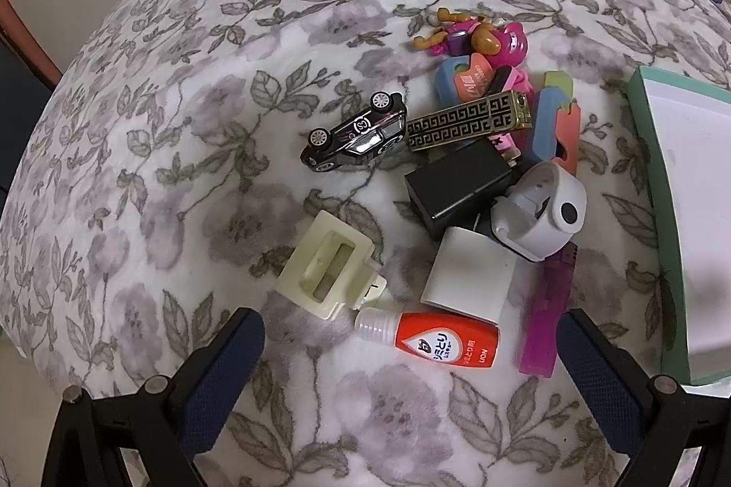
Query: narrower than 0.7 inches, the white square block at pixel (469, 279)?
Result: no
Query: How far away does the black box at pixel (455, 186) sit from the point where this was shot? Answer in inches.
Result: 6.7 inches
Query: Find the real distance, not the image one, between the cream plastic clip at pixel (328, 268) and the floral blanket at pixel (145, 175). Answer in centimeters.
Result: 19.9 centimeters
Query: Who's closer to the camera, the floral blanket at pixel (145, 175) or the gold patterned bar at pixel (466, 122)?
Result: the gold patterned bar
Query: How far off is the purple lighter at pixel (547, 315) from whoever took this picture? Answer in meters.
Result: 0.174 meters
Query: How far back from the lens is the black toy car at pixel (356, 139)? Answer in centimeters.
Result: 20.0 centimeters
